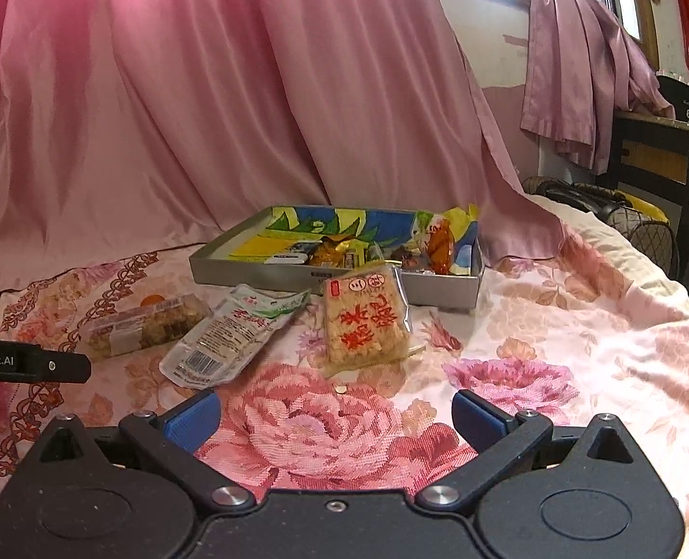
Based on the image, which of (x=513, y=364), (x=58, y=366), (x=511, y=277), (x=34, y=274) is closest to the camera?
(x=58, y=366)

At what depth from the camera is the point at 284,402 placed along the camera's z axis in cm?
25.7

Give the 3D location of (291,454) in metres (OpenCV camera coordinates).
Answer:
(-0.035, 0.116, 0.214)

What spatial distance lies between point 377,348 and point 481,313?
14.3 cm

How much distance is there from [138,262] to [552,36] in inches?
38.49

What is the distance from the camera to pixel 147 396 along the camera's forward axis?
0.255m

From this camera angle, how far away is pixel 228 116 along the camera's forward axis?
1.836 feet

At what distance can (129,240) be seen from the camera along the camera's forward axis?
563mm

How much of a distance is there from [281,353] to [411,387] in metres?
0.118

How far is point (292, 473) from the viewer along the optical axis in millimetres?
201

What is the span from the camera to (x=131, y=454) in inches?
2.78

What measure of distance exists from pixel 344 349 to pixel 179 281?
0.275m

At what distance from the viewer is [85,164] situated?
0.545 meters

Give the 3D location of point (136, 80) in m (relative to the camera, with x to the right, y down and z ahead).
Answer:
(-0.348, -0.348, 0.463)

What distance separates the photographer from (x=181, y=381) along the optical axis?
0.274 metres

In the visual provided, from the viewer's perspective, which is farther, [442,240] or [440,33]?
[440,33]

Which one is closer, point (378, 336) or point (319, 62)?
point (378, 336)

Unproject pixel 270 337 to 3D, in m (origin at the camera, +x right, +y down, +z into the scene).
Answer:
(-0.070, 0.055, 0.330)

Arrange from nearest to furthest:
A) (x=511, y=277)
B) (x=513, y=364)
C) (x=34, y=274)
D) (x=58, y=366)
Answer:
(x=58, y=366) → (x=513, y=364) → (x=511, y=277) → (x=34, y=274)

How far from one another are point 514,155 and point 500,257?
0.438 metres

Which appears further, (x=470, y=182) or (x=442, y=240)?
(x=470, y=182)

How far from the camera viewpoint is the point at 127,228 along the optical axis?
581 millimetres

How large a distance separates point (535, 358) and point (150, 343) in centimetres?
37.1
